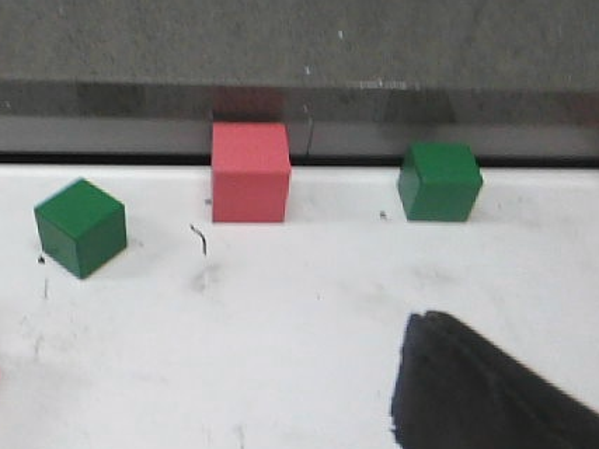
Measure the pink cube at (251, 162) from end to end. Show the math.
Actual size ≈ 7.8 cm
Endpoints: (251, 124), (251, 220)
Size in pixels = 220 - 124 = 96 px
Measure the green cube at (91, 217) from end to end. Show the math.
Actual size ≈ 6.8 cm
Endpoints: (47, 252), (116, 199)
Size in pixels = sqrt((116 - 47)^2 + (252 - 199)^2) = 87 px
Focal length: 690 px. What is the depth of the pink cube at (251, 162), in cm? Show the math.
Distance from the camera = focal length * actual size / size in pixels = 690 * 7.8 / 96 = 56.1 cm
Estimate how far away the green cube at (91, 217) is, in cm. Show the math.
Distance from the camera = focal length * actual size / size in pixels = 690 * 6.8 / 87 = 53.9 cm
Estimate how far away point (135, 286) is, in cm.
51.4
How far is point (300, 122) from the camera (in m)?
0.58
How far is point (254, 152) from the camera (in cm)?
53.7
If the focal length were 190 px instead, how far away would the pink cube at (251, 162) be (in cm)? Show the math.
Distance from the camera = focal length * actual size / size in pixels = 190 * 7.8 / 96 = 15.4 cm
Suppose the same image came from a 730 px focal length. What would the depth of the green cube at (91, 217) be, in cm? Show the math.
Distance from the camera = focal length * actual size / size in pixels = 730 * 6.8 / 87 = 57.1 cm
